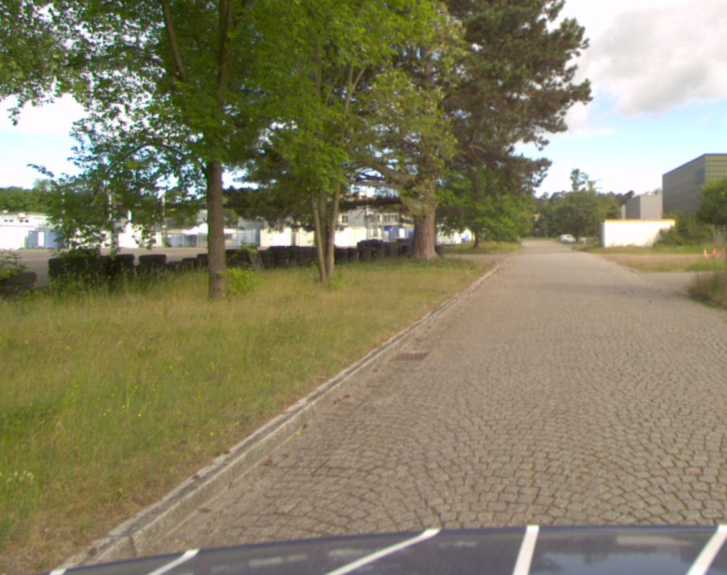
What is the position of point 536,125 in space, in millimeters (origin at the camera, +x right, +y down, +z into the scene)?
(8101, -7626, 25372)

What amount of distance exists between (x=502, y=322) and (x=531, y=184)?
2097 centimetres

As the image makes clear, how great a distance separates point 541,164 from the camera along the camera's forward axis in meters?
27.9

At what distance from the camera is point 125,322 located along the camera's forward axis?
11052 mm

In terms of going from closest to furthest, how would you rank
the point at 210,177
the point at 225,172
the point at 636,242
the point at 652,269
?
the point at 210,177 < the point at 225,172 < the point at 652,269 < the point at 636,242

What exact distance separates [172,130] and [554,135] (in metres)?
18.9

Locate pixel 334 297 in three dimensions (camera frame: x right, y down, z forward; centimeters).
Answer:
(-46, 20, 1320)

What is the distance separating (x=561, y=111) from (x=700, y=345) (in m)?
21.8

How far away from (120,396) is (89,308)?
7.21 meters

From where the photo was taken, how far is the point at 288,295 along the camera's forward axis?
13.6 metres

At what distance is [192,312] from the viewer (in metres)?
11.3

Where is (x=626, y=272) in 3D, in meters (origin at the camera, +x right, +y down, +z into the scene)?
(10.82, -0.51, 21.67)

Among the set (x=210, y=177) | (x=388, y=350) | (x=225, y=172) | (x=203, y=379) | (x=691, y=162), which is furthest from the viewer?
(x=691, y=162)

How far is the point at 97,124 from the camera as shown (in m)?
12.1

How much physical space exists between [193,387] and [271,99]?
214 inches

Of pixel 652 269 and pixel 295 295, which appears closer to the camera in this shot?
pixel 295 295

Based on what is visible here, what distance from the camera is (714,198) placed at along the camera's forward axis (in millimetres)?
43177

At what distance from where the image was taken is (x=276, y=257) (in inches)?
1005

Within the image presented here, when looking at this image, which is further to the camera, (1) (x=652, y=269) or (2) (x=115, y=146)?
(1) (x=652, y=269)

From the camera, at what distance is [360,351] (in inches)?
317

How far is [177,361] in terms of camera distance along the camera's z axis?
742 centimetres

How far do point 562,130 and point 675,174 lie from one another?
2193 inches

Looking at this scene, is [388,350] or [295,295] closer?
[388,350]
